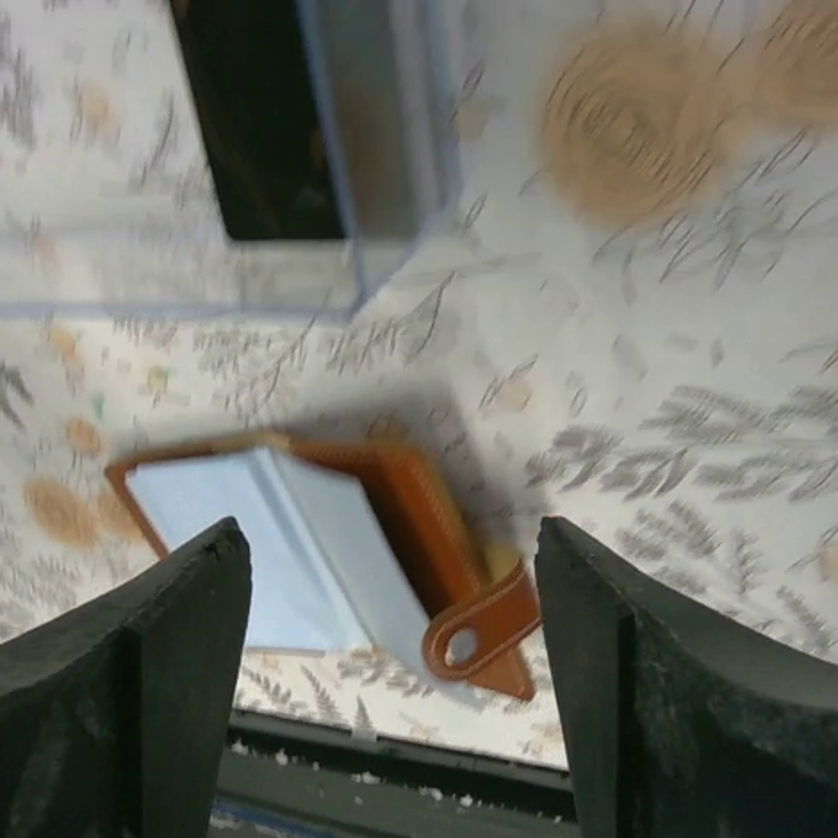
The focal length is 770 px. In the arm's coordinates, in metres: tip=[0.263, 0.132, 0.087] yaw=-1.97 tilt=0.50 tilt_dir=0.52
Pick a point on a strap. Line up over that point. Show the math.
Strap: pixel (485, 624)
Where the gripper would land: (515, 346)
Error right in the image ≈ 0.008 m (measured parallel to the ground, though from here the point appears left of the landing spot)
Error up in the image ≈ -0.066 m
Image right, in the arm's axes = (cos(yaw), sin(yaw)) = (cos(-1.97), sin(-1.97)) = (-0.389, -0.921)
Image up, in the arm's axes = (-sin(yaw), cos(yaw)) = (0.921, -0.389)
Move = error right · image right + error up · image up = 0.008 · (-0.389, -0.921) + (-0.066) · (0.921, -0.389) = (-0.064, 0.018) m
New position = tip + move = (0.263, 0.132) + (-0.064, 0.018) = (0.199, 0.150) m
Distance to move = √((-0.064)² + 0.018²) = 0.066 m
Lined up to begin with (within 0.02 m)? 0.066 ≥ 0.02, so no
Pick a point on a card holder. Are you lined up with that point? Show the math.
Card holder: pixel (469, 580)
Where the gripper would land: (515, 346)
Error right in the image ≈ -0.002 m
Error up in the image ≈ -0.065 m
Image right, in the arm's axes = (cos(yaw), sin(yaw)) = (cos(-1.97), sin(-1.97)) = (-0.389, -0.921)
Image up, in the arm's axes = (-sin(yaw), cos(yaw)) = (0.921, -0.389)
Move = error right · image right + error up · image up = -0.002 · (-0.389, -0.921) + (-0.065) · (0.921, -0.389) = (-0.059, 0.027) m
New position = tip + move = (0.263, 0.132) + (-0.059, 0.027) = (0.204, 0.159) m
Distance to move = √((-0.059)² + 0.027²) = 0.065 m
Lined up (within 0.02 m)? 0.065 ≥ 0.02, so no
